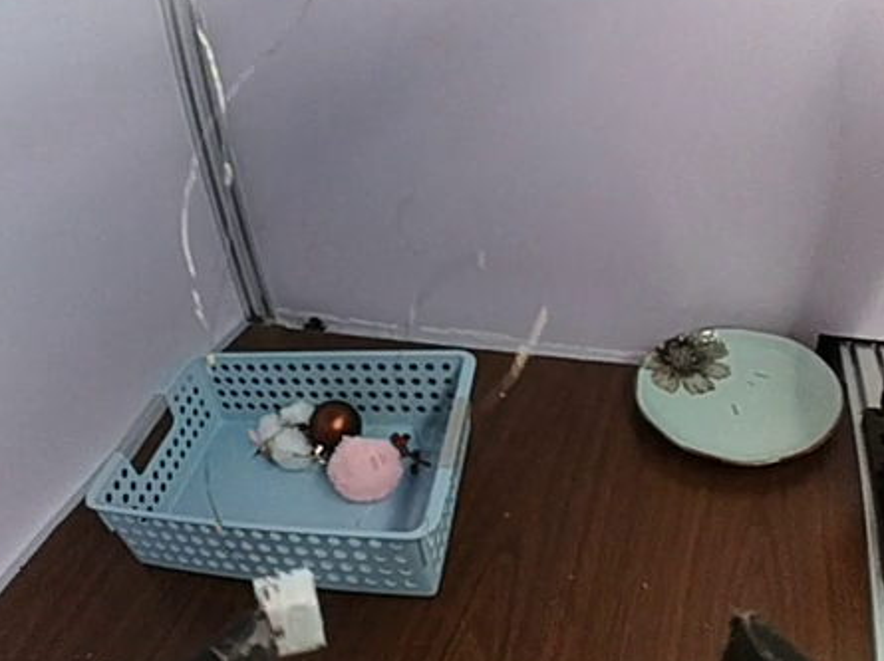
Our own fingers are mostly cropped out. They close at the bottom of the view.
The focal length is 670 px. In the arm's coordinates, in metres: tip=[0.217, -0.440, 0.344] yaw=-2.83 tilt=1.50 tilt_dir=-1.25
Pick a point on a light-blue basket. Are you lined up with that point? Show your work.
Light-blue basket: at (378, 544)
Where the gripper would land if lowered vertically: below the picture
Offset right in the picture ≈ -0.108 m
Offset up in the picture ≈ 0.239 m
Picture right, in the arm's axes = (cos(yaw), sin(yaw)) = (cos(-2.83), sin(-2.83)) = (-0.952, -0.307)
Picture up, in the arm's axes = (-sin(yaw), cos(yaw)) = (0.307, -0.952)
Move = offset right × picture right + offset up × picture up = -0.108 × (-0.952, -0.307) + 0.239 × (0.307, -0.952) = (0.176, -0.194) m
Target = tip + move = (0.217, -0.440) + (0.176, -0.194) = (0.393, -0.634) m
Length of the move = √(0.176² + (-0.194)²) = 0.262 m
Lined up (within 0.02 m)? 0.262 ≥ 0.02, so no
